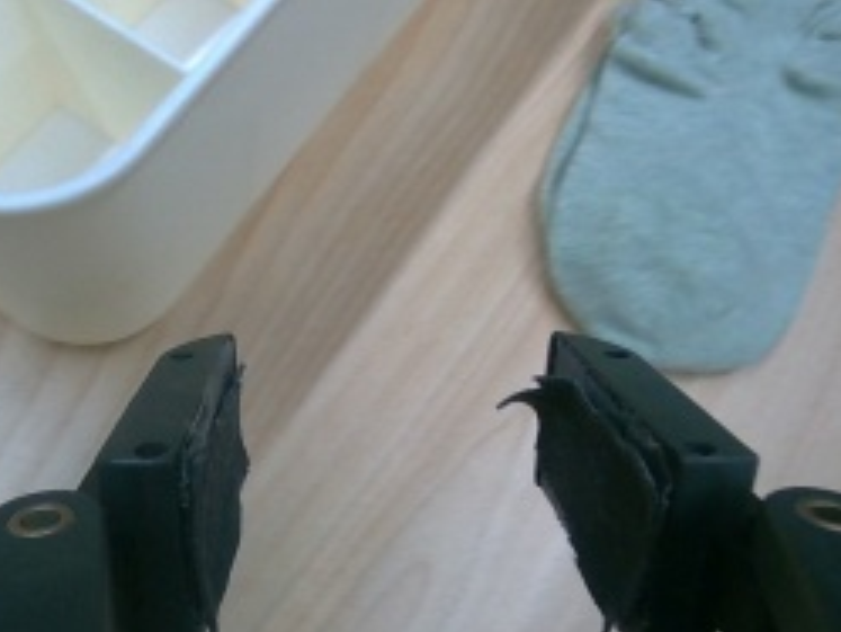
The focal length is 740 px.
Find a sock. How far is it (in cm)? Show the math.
Pixel: (710, 133)
Edges: (575, 110), (831, 206)
Apparent size = sqrt((831 - 575)^2 + (206 - 110)^2) = 273 px
True size ≈ 8.4 cm
Depth = focal length * true size / apparent size = 740 * 8.4 / 273 = 22.8 cm
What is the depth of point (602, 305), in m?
0.201
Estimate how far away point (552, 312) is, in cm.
20.0
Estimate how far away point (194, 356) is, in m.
0.105
